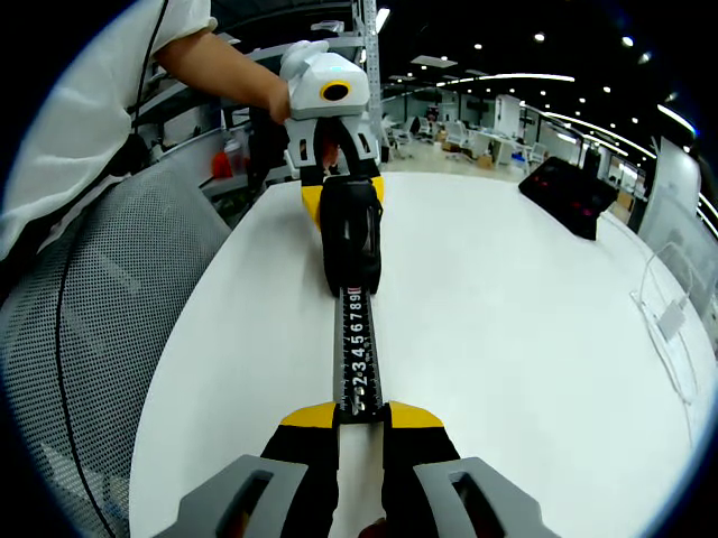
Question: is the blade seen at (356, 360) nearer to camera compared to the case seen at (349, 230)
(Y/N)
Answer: Y.

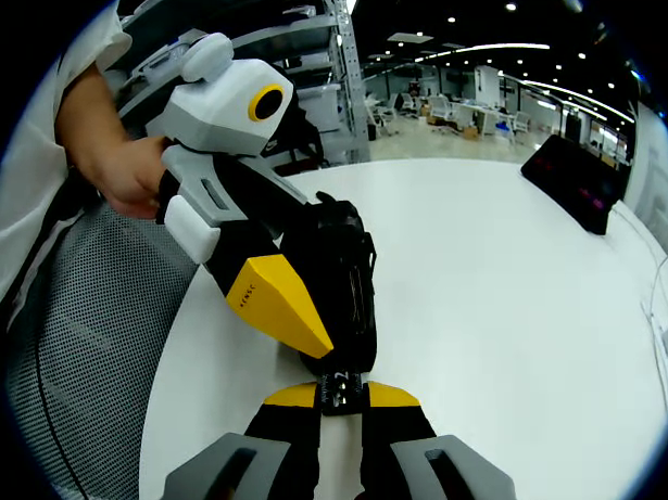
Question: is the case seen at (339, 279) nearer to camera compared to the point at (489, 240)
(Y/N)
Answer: Y.

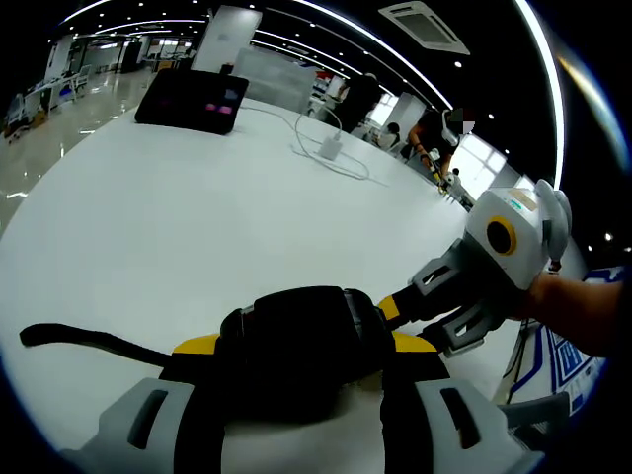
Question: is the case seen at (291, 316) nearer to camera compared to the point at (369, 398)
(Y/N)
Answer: Y.

